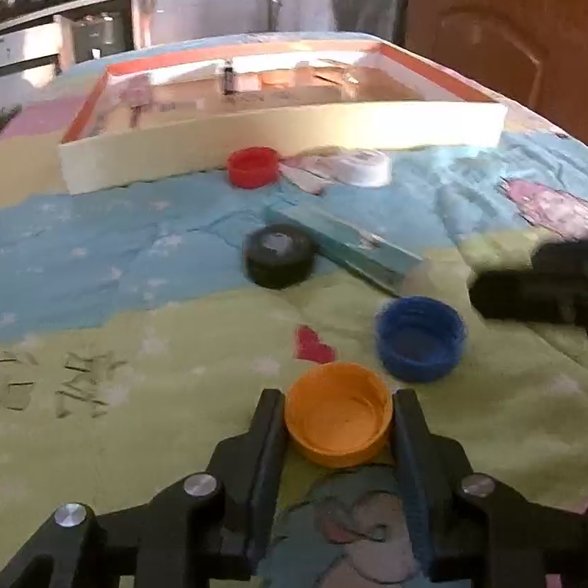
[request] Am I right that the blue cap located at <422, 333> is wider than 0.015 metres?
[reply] Yes.
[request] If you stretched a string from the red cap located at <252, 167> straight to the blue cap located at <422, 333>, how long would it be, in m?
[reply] 0.146 metres.
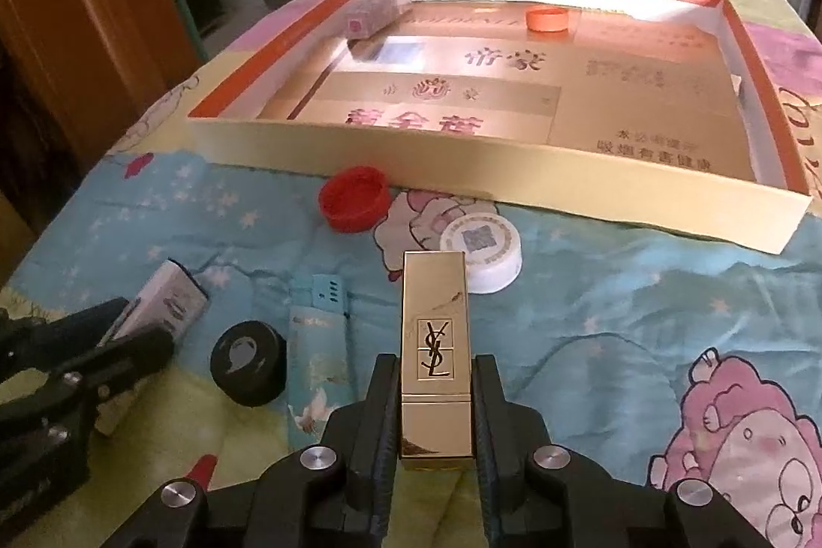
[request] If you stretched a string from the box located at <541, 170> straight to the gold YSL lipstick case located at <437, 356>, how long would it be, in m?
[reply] 0.087 metres.
